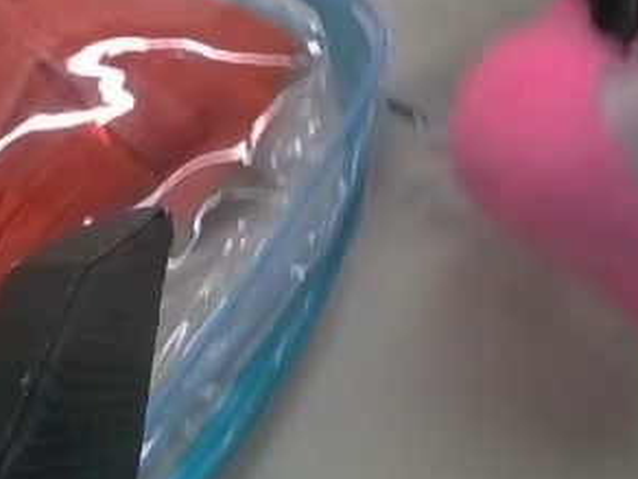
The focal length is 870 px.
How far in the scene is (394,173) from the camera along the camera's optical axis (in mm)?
272

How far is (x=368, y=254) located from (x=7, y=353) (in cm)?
19.5

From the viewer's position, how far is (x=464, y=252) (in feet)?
0.86

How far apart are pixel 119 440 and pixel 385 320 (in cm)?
17.3

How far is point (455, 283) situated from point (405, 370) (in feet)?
0.10

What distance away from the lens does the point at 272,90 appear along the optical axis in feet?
0.89

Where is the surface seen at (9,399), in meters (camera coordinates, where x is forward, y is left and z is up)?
(0.063, 0.022, -0.011)

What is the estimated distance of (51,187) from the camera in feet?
0.76

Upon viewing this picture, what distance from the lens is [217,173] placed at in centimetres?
25.4

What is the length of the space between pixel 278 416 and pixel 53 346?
0.560 feet

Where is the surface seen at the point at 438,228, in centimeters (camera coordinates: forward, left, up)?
(26.5, -3.7, 0.4)

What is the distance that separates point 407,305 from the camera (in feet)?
0.83

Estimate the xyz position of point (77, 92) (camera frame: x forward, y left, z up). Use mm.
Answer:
(248, 70, 43)

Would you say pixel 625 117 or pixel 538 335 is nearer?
pixel 625 117

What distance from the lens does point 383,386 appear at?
24.1 cm

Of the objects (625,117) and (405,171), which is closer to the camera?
(625,117)

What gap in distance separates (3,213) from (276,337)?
7.9cm

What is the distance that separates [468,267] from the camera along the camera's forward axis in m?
0.26

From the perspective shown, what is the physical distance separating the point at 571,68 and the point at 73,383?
149mm

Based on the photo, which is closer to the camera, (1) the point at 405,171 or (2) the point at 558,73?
(2) the point at 558,73

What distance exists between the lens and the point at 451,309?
0.25 m
